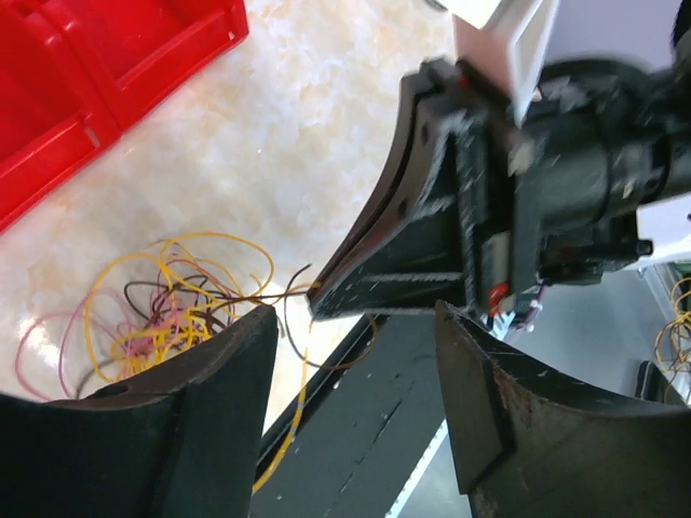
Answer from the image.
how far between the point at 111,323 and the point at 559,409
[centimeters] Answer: ~27.3 centimeters.
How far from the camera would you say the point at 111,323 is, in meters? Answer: ~0.263 meters.
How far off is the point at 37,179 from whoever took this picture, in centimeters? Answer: ~21.9 centimeters.
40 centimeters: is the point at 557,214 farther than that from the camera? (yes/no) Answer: No.
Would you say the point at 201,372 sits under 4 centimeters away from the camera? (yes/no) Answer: No.
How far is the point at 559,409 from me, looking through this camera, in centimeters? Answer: ~5.6 centimeters.
